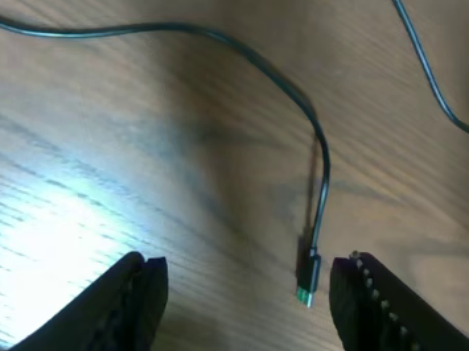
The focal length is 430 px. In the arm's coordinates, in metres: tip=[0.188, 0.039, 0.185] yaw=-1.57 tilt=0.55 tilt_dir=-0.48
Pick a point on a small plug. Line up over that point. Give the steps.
Small plug: pixel (309, 263)
Going straight down, the gripper lands at: (166, 181)
Error right in the image ≈ 0.103 m
Error up in the image ≈ -0.061 m
Image right, in the arm's axes = (cos(yaw), sin(yaw)) = (cos(-1.57), sin(-1.57)) = (0.001, -1.000)
Image up, in the arm's axes = (-sin(yaw), cos(yaw)) = (1.000, 0.001)
Move = error right · image right + error up · image up = 0.103 · (0.001, -1.000) + (-0.061) · (1.000, 0.001) = (-0.061, -0.103) m
Target = tip + move = (0.188, 0.039) + (-0.061, -0.103) = (0.127, -0.064) m
Distance to move = √((-0.061)² + (-0.103)²) = 0.120 m
Lined up before the move (within 0.02 m)? 0.120 ≥ 0.02, so no
